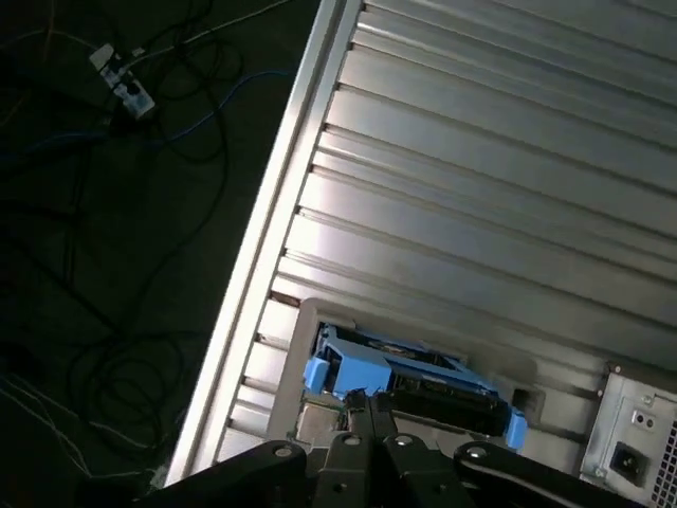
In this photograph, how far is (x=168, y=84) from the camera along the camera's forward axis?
1.19m

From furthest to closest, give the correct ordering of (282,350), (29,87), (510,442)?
(29,87)
(282,350)
(510,442)

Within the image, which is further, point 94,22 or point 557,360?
point 94,22

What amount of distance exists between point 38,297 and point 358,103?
1.20 m

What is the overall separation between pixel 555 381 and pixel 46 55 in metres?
1.46

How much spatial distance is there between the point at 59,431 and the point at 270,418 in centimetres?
115.3

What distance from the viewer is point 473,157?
37.9 centimetres

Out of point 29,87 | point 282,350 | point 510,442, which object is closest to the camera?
point 510,442

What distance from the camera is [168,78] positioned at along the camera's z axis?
1.19m

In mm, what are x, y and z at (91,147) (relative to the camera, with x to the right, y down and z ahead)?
(-698, -316, 1172)

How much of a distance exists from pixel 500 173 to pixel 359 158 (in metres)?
0.13

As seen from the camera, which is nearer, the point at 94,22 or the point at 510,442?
the point at 510,442

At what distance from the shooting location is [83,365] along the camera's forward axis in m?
1.17

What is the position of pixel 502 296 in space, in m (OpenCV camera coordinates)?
(0.148, 0.034, 0.375)

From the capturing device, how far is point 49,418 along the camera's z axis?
1175 millimetres

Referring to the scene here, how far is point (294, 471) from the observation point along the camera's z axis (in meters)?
0.10

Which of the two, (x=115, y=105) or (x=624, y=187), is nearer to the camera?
(x=624, y=187)

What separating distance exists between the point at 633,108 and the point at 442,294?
24.9 centimetres

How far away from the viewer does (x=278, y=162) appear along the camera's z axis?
0.37 m

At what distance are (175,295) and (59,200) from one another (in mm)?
419

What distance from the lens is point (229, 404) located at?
36.6 cm

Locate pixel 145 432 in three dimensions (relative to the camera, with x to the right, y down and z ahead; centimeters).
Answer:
(-54.7, 49.0, 117.6)

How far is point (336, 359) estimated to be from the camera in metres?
0.22
